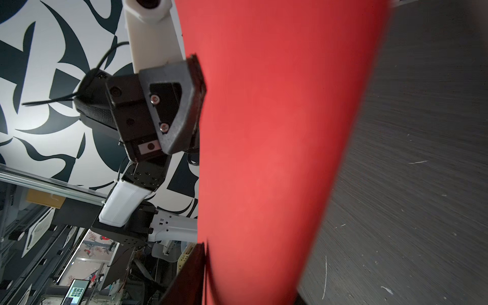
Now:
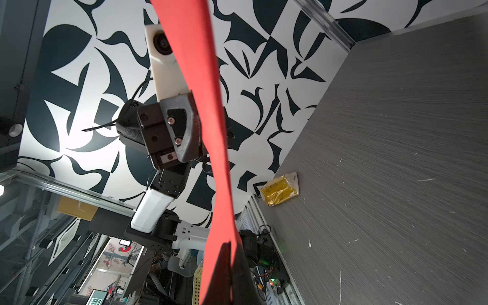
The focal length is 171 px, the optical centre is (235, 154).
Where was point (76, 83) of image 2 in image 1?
[20, 48]
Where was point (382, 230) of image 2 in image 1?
[371, 215]
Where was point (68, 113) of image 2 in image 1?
[13, 86]
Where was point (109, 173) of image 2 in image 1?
[74, 159]
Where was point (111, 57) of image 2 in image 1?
[63, 16]
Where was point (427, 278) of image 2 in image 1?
[415, 262]
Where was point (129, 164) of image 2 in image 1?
[98, 149]
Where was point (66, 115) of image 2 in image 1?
[11, 88]
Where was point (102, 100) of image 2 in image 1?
[57, 71]
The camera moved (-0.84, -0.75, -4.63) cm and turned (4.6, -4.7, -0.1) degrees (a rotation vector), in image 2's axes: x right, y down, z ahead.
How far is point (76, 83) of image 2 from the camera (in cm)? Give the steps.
In image 1: (20, 48)
Lens distortion: small, but non-square pixels can throw off triangulation
Estimated depth ~ 58.2 cm
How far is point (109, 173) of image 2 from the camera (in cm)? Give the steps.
In image 1: (74, 159)
Lens distortion: small
Corrected for the turn = (74, 159) rotated by (-4.6, 4.7, 0.1) degrees = (98, 172)
Shift in x = 98 - 109 = -11 px
Pixels from centre = 98 - 235 = -137 px
Depth = (focal length * move right - pixels from centre * move ahead) / shift = (171 * (-0.84) - (-137) * (-4.63)) / (-11) = (-143.64 - 634.31) / (-11) = -777.95 / (-11) = 70.7 cm
